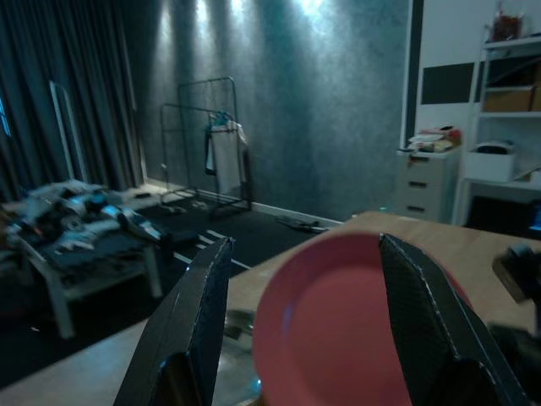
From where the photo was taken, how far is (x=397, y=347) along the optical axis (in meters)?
0.09

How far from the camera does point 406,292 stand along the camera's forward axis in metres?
0.09

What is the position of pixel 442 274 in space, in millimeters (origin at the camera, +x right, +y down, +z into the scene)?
(41, 18, 84)

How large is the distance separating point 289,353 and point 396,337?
250mm

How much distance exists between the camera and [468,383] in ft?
0.22

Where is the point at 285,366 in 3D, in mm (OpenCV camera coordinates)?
(10, 148, 311)

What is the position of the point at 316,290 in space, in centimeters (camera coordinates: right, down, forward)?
(4.2, 8.8, 34.4)

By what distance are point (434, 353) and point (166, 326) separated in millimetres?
57

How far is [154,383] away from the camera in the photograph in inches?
2.45

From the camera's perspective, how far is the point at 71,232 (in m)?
1.47

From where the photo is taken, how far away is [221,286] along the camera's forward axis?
91 mm

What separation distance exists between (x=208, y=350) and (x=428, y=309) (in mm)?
50

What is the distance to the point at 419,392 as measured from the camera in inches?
3.06

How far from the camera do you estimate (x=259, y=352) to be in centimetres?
31.9

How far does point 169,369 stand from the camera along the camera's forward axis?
0.215 feet
